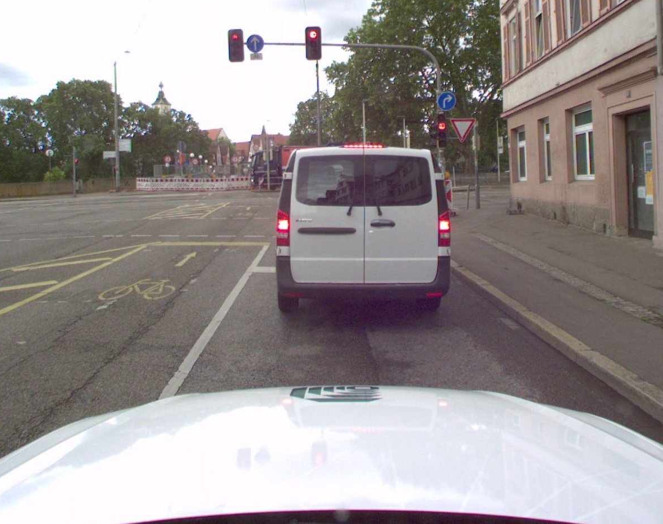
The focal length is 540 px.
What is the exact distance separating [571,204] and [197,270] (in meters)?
9.61

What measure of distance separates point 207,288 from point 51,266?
359cm

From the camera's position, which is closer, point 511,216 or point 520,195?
point 511,216

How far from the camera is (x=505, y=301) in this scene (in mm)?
6437

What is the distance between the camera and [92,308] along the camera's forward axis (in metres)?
6.56

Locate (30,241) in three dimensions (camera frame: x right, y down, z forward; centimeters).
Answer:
(-718, -52, 1298)

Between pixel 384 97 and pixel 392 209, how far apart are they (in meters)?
37.3

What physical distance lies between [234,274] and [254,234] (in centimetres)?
516

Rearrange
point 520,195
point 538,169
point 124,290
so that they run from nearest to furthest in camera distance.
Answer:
point 124,290 → point 538,169 → point 520,195

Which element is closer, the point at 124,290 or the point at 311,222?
the point at 311,222

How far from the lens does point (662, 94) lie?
9.16 metres

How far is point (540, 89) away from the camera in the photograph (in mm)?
15150

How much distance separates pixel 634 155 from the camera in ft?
35.6

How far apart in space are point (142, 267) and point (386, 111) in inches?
1464

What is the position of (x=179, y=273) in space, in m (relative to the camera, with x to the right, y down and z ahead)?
(-2.42, 0.14, 8.73)

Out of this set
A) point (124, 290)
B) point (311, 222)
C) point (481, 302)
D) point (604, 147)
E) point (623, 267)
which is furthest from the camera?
point (604, 147)

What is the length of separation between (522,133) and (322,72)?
96.4 ft

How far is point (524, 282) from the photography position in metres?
7.40

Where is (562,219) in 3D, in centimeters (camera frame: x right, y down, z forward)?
(607, -115, 1435)

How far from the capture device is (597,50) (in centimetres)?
1142

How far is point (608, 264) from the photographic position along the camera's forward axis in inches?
343

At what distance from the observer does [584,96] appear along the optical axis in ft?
40.5

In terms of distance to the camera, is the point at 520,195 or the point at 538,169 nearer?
the point at 538,169
